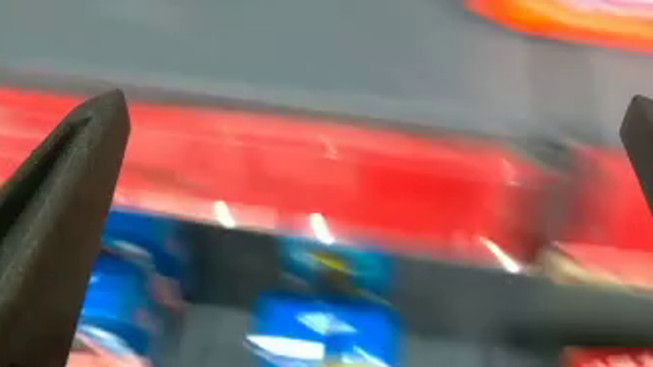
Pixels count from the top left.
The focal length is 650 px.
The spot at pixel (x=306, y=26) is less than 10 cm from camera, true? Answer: no
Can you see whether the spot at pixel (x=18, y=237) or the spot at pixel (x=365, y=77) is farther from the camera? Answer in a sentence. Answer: Depth comparison of the spot at pixel (x=18, y=237) and the spot at pixel (x=365, y=77): the farther is the spot at pixel (x=365, y=77).
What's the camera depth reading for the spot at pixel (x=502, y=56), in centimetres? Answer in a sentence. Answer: From the lens, the spot at pixel (x=502, y=56) is about 23.0 cm away.
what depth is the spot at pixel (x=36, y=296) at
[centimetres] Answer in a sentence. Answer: The spot at pixel (x=36, y=296) has a depth from the camera of 8.4 cm.
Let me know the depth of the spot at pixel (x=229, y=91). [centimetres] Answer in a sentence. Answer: Measured from the camera, the spot at pixel (x=229, y=91) is 22.1 cm away.
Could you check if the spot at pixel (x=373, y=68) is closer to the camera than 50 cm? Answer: yes
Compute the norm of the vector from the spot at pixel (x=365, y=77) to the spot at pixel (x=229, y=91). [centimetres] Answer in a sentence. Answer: The vector from the spot at pixel (x=365, y=77) to the spot at pixel (x=229, y=91) has a length of 4.8 cm.
